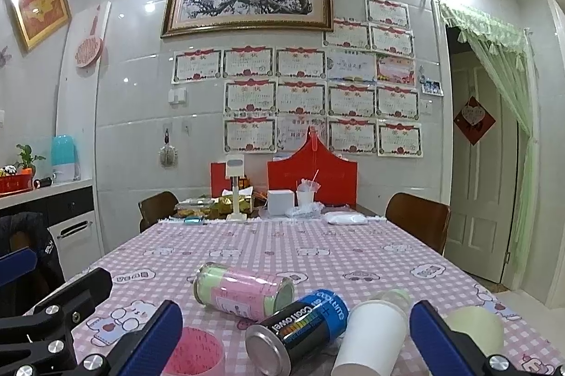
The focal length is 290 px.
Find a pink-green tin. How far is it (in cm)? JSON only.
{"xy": [246, 293], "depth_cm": 35.6}
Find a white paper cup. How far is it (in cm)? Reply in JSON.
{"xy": [371, 348], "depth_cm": 23.7}
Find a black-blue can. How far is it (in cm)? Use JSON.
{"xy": [299, 332], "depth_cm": 26.5}
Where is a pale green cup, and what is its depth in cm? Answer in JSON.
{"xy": [483, 324], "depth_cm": 21.9}
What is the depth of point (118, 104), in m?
1.321
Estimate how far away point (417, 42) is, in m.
1.338
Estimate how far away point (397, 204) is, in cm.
116.9
